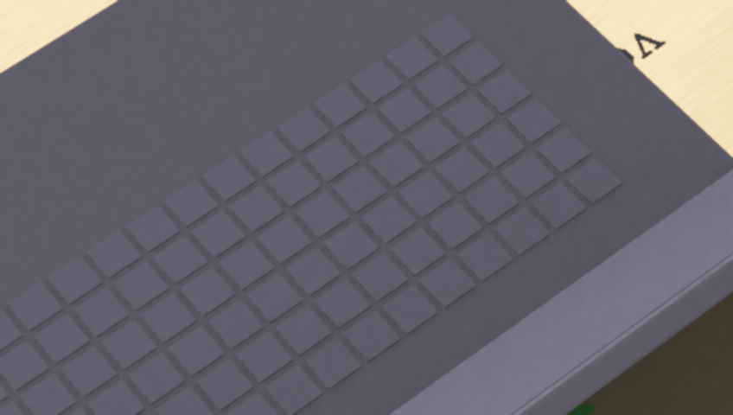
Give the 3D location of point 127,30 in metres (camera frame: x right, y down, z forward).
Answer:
(-0.102, -0.075, 0.993)

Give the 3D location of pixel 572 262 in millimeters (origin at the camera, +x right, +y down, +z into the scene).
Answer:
(82, 22, 922)

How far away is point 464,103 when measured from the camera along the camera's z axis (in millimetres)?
964

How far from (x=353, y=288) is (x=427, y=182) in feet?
0.187

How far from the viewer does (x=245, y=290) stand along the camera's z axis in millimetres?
921

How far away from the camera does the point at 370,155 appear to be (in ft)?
3.128

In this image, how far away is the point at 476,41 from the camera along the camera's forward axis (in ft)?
3.222

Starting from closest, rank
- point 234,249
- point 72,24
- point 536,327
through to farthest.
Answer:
point 536,327 < point 234,249 < point 72,24

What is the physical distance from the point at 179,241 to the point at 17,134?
89 mm

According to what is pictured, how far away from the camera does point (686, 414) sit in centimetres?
89.7

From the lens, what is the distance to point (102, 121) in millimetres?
968

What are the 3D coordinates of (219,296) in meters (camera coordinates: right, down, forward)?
(-0.058, 0.035, 0.919)

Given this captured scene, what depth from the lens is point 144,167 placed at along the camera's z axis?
37.60 inches

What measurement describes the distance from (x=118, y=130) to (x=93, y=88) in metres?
0.024

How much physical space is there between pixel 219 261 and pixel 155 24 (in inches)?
4.85

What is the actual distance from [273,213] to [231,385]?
0.079m

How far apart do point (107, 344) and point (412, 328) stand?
119 mm

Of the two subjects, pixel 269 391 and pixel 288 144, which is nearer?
pixel 269 391

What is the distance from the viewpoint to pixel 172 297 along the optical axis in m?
0.920

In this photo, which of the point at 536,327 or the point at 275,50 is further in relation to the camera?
the point at 275,50

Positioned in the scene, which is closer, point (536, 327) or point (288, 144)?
point (536, 327)

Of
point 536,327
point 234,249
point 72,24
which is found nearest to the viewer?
point 536,327

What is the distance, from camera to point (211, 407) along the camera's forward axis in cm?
89.4
